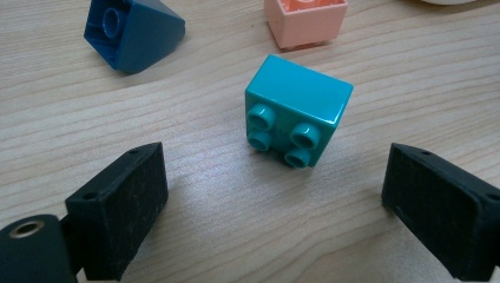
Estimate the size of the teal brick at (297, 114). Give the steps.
Actual size ~ 3.1 cm
Edges: (246, 93), (334, 130)
Apparent size = sqrt((334 - 246)**2 + (130 - 93)**2) = 95 px
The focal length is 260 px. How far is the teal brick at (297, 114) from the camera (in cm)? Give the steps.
Depth = focal length * actual size / apparent size = 260 * 3.1 / 95 = 8.5 cm
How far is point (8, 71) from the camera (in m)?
0.13
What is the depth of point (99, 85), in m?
0.13
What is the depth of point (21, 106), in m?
0.12
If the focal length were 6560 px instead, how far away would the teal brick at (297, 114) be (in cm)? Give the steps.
Depth = focal length * actual size / apparent size = 6560 * 3.1 / 95 = 214.1 cm
